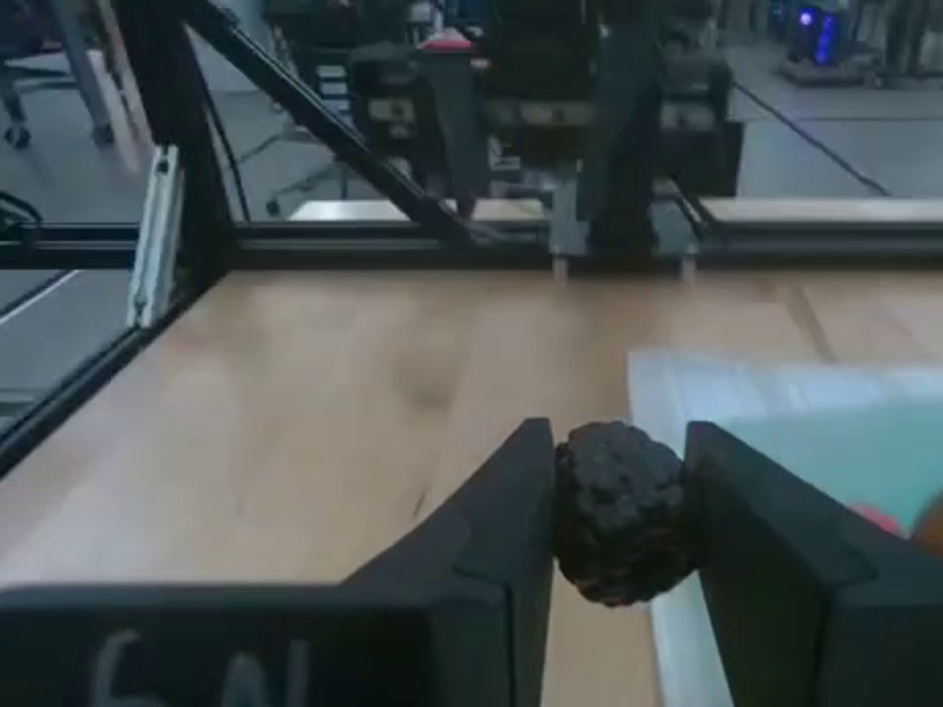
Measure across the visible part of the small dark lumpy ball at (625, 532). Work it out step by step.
True span ≈ 2.7 cm
Endpoints: (625, 423), (625, 605)
Apparent span = 605 − 423 = 182 px
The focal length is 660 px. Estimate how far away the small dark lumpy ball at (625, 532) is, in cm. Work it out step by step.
Depth = focal length × true span ÷ apparent span = 660 × 2.7 ÷ 182 = 9.8 cm
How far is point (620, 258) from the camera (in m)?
0.552
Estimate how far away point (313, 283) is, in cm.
55.8
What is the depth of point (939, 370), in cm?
42.5
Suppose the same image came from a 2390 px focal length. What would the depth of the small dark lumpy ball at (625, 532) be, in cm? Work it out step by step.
Depth = focal length × true span ÷ apparent span = 2390 × 2.7 ÷ 182 = 35.5 cm
